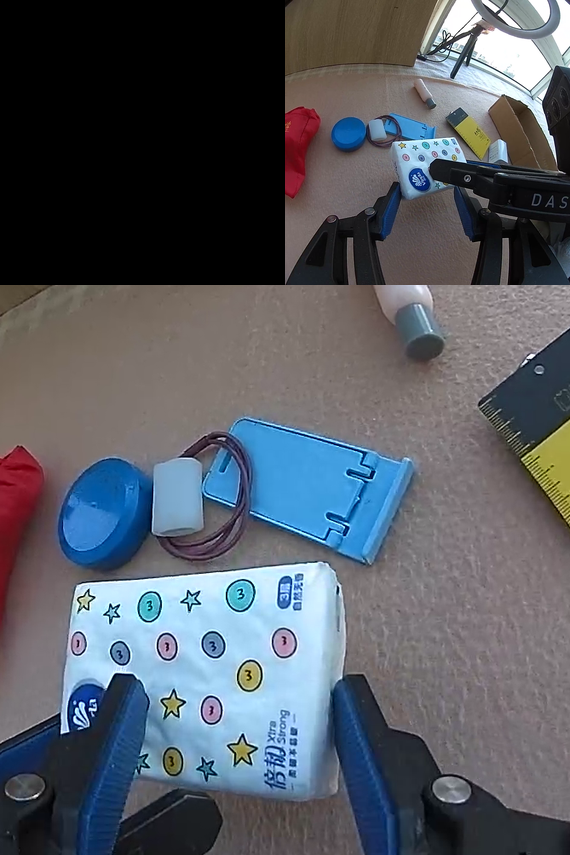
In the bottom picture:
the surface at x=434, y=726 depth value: 5.8 in
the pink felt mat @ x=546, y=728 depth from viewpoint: 5.2 in
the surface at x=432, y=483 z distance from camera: 6.6 in
